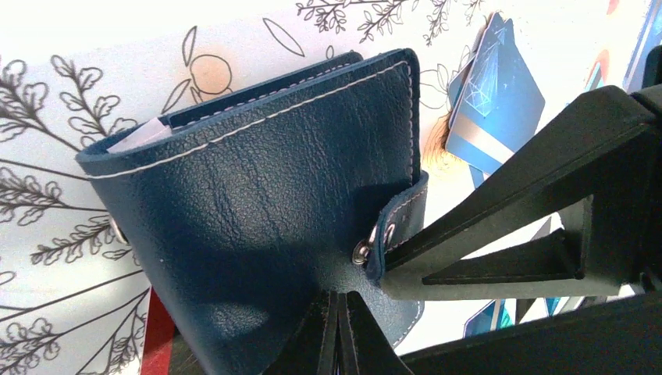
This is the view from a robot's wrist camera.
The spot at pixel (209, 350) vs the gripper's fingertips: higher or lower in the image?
lower
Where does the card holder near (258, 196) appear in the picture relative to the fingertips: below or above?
above
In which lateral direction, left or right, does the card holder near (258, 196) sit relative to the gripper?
left
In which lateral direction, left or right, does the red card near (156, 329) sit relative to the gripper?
left
